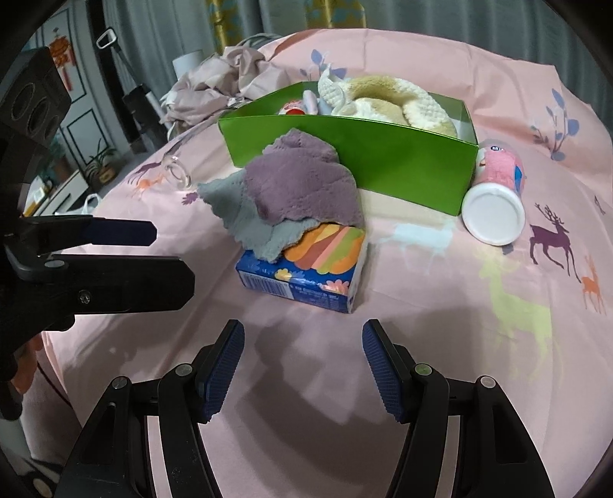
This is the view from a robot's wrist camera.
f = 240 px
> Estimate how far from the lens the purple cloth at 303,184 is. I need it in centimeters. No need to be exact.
16 centimeters
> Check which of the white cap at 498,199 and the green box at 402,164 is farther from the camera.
The green box
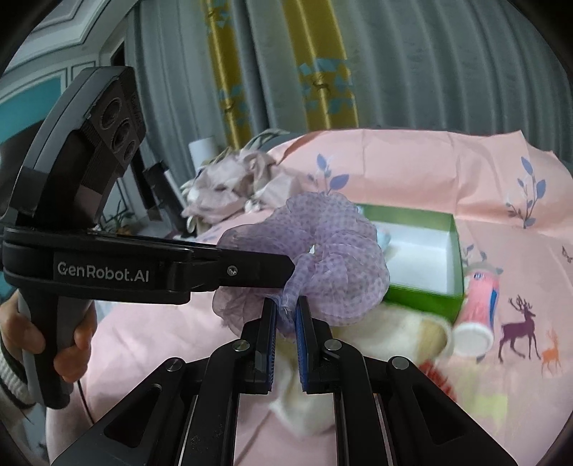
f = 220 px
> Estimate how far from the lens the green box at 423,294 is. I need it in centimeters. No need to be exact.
18 centimeters
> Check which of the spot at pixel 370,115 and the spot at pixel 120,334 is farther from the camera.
The spot at pixel 370,115
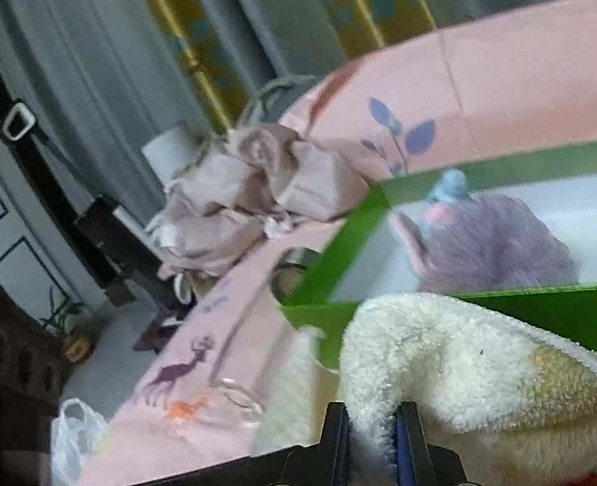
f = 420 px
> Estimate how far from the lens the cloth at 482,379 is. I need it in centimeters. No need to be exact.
11 centimeters
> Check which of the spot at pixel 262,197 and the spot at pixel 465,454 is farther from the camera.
The spot at pixel 262,197
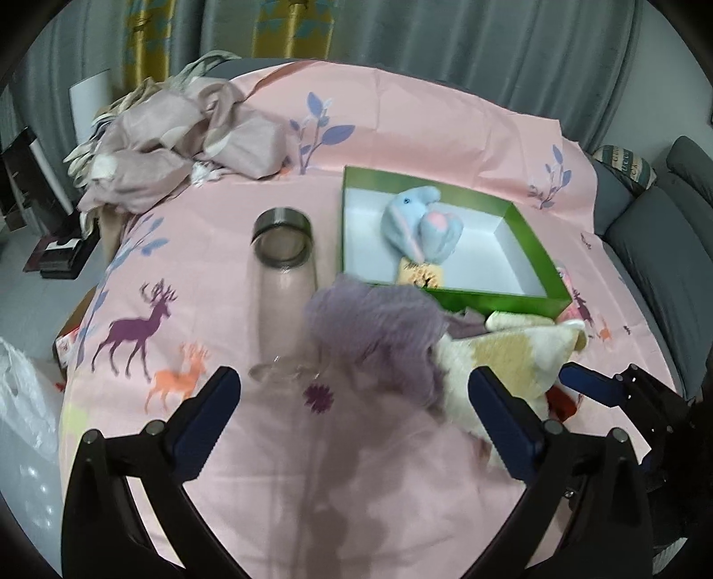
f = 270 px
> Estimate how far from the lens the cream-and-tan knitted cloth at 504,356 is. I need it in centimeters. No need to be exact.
19 centimeters
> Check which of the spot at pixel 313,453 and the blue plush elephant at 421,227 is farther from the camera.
The blue plush elephant at 421,227
